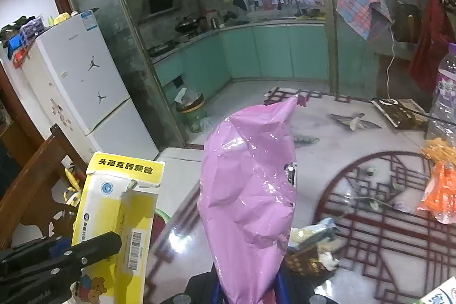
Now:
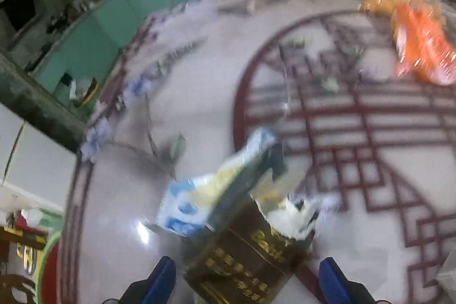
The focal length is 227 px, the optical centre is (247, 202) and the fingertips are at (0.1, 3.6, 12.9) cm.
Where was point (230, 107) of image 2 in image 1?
[318, 198]
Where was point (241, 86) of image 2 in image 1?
[328, 188]
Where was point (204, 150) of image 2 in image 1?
[300, 215]
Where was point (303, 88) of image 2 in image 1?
[359, 203]
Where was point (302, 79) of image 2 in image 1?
[361, 197]
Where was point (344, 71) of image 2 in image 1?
[386, 199]
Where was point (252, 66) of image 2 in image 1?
[338, 177]
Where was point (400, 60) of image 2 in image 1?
[421, 202]
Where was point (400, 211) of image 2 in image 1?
[378, 281]
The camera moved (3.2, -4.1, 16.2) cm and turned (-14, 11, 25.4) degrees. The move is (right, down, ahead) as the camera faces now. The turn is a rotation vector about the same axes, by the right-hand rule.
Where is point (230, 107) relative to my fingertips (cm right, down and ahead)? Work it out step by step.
In image 1: (318, 198)
Lens distortion: too large to triangulate
Depth ~ 19.6 cm
Right of the camera ~ -1.6 cm
Down from the camera ~ -8.7 cm
From the fingertips = (right, down, depth) - fingertips = (-1.6, -8.7, 19.6) - (0.1, 3.6, 12.9) = (-1.7, -12.3, 6.7) cm
Would the fingertips close on that exact spot? no
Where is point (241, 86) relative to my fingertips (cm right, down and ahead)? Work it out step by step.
In image 1: (328, 188)
Lens distortion: too large to triangulate
Depth ~ 20.3 cm
Right of the camera ~ -0.6 cm
Down from the camera ~ -11.4 cm
From the fingertips = (right, down, depth) - fingertips = (-0.6, -11.4, 20.3) - (0.1, 3.6, 12.9) = (-0.7, -15.0, 7.4) cm
Would the fingertips close on that exact spot? no
